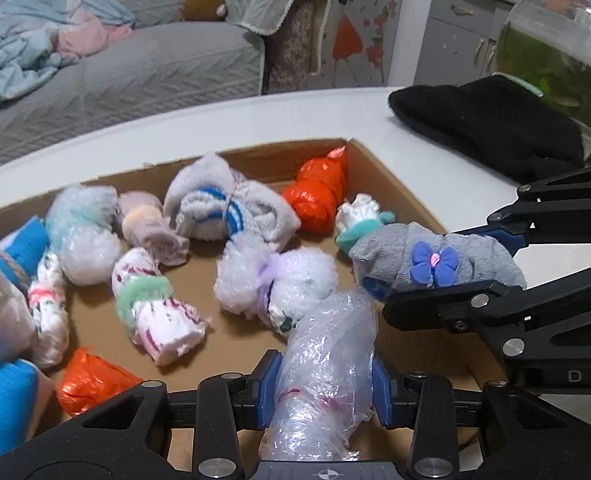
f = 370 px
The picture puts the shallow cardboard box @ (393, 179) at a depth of 23.4 centimeters.
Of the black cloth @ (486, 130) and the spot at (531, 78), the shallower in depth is the black cloth @ (486, 130).
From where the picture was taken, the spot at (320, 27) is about 110.1 centimeters away.
